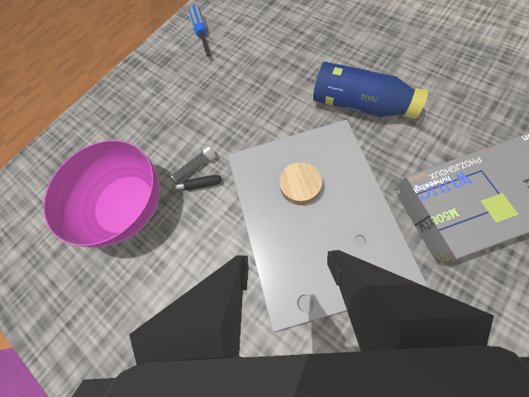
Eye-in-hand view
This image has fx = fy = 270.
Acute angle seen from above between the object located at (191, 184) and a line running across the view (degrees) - 9°
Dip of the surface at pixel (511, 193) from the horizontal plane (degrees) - 0°
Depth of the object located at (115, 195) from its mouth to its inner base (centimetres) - 4.3 cm
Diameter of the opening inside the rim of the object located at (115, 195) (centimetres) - 11.0 cm
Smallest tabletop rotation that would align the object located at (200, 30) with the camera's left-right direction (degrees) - 73°
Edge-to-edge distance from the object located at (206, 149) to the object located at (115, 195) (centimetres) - 1.5 cm
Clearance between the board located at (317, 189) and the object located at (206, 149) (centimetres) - 1.4 cm
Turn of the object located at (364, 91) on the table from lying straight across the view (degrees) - 22°
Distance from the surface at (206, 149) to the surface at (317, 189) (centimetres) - 13.4 cm
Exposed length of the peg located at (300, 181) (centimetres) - 1.3 cm
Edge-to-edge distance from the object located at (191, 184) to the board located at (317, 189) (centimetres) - 1.4 cm
